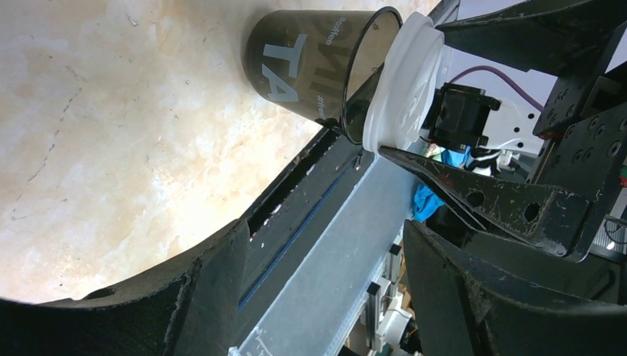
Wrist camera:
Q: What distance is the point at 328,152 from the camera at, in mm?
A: It's about 415 mm away.
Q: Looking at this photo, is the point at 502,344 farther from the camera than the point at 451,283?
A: No
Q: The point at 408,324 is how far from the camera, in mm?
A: Estimated at 1040 mm.
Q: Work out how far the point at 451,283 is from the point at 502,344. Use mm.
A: Looks like 27 mm.
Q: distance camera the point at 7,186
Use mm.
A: About 158 mm.
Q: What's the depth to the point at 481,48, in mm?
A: It's about 206 mm away.
